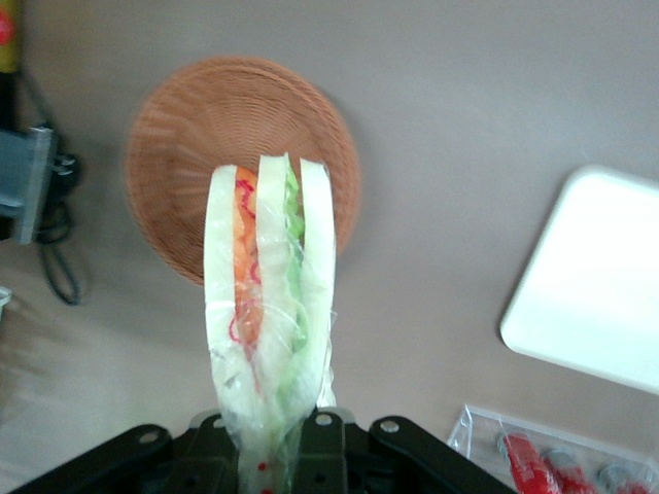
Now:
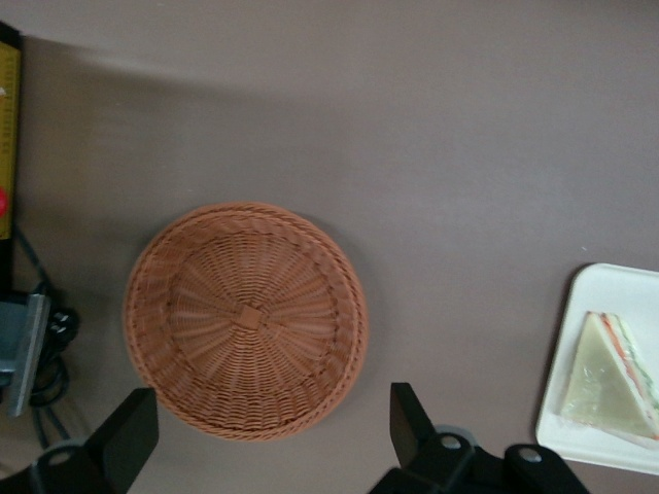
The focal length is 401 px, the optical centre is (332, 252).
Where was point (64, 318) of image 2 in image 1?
[70, 162]
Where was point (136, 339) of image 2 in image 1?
[137, 188]
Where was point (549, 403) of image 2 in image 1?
[517, 301]
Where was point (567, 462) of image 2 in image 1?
[522, 355]
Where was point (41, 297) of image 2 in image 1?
[46, 132]
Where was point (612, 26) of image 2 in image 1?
out of view
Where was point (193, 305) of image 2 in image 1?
[193, 164]
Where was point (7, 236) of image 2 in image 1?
[9, 69]
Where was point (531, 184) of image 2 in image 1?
[545, 81]
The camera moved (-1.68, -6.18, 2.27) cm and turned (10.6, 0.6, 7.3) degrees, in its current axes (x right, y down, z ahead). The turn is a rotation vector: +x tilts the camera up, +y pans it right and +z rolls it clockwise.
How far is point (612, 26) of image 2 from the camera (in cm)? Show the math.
In image 1: out of view, so can't triangulate
Depth ≈ 47.2 cm
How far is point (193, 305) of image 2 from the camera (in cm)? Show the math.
In image 1: (193, 164)
Lens distortion: small
Corrected for the turn = (193, 164) rotated by (-10.6, -0.6, -7.3) degrees = (186, 257)
Parallax in y = 257 - 305 = -48 px
Pixels from centre = 257 - 252 = 5 px
Depth = (focal length · move down - pixels from centre · move ahead) / parallax = (401 · (-6.18) - 5 · 2.27) / (-48) = (-2478.18 - 11.35) / (-48) = -2489.53 / (-48) = 51.9 cm
